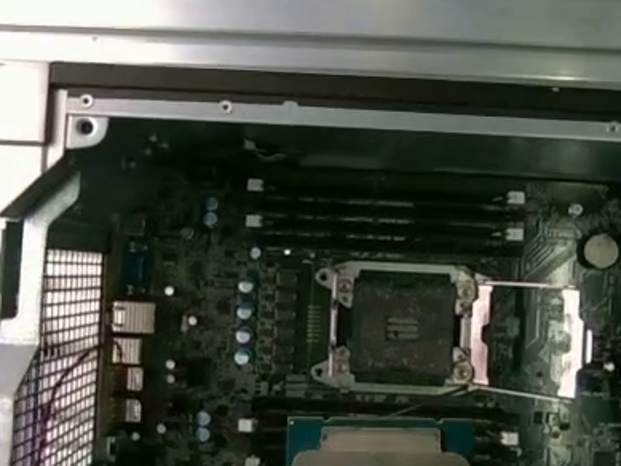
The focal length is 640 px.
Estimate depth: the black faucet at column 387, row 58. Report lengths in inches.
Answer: I'd need a view that shows the black faucet, and this one doesn't.
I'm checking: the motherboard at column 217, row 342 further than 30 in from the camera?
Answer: No.
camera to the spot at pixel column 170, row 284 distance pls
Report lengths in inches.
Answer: 14.7 in.
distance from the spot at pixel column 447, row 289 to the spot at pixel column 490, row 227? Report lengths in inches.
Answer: It comes to 1.7 in.
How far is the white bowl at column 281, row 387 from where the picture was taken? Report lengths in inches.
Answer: I'd need a view that shows the white bowl, and this one doesn't.
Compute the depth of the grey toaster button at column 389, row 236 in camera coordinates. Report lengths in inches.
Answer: No grey toaster button in view, so I can't say.
